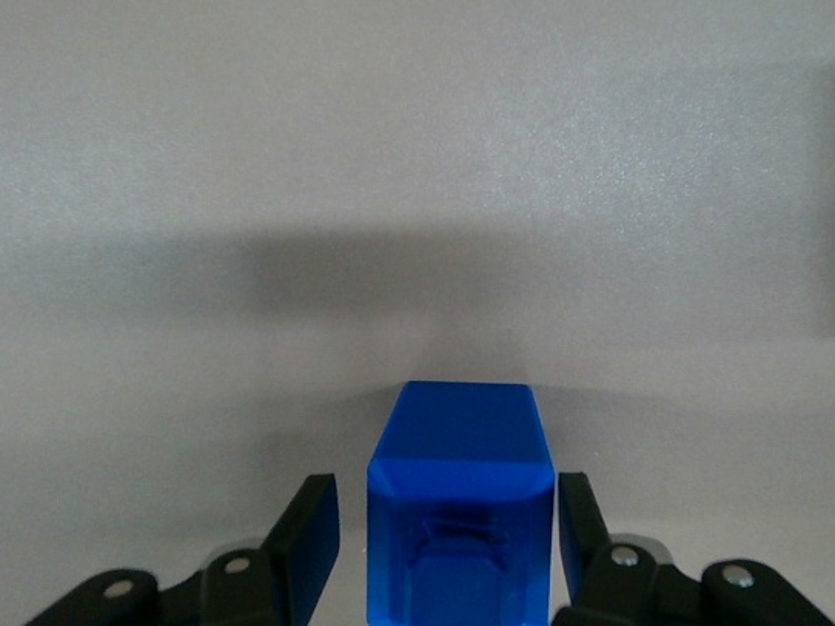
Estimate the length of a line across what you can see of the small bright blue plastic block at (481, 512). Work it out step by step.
True span ≈ 4.4 cm
Opposite edges: (367, 512), (552, 512)
Span in pixels = 552 - 367 = 185 px
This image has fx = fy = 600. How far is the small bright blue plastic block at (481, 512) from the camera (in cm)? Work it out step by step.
Distance from the camera = focal length · true span / span in pixels = 600 · 4.4 / 185 = 14.3 cm
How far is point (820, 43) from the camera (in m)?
0.20
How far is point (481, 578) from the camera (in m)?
0.13
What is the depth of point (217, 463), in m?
0.21
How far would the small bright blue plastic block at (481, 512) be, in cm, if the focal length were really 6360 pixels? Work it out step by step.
Distance from the camera = focal length · true span / span in pixels = 6360 · 4.4 / 185 = 151.3 cm
